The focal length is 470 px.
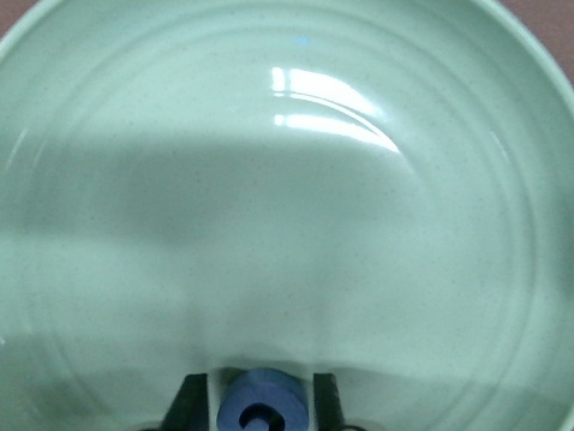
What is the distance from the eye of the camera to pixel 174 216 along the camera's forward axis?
0.491ft

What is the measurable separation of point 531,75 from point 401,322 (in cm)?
8.3

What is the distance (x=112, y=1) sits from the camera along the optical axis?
12.5 centimetres

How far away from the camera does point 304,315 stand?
0.154m

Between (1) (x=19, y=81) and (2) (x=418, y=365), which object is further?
(2) (x=418, y=365)

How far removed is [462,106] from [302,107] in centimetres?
4.8

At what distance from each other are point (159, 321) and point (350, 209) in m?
0.074

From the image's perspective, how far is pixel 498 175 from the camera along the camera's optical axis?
0.141 m

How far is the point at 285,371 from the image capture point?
0.157 meters

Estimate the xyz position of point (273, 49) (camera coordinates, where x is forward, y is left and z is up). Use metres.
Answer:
(0.140, 0.004, 0.049)

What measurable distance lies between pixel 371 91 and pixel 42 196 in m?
0.108

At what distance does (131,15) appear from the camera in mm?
130

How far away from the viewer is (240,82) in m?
0.142

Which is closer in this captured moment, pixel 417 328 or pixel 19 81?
pixel 19 81

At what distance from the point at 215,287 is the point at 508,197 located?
0.097 m

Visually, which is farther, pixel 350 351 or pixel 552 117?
pixel 350 351

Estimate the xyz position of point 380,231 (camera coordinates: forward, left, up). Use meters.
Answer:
(0.148, -0.030, -0.005)

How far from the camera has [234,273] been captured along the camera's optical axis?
0.152 m

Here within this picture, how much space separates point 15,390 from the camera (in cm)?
14.7

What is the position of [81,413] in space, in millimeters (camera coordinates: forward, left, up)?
(157, 71, -68)

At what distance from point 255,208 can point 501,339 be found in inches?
3.55
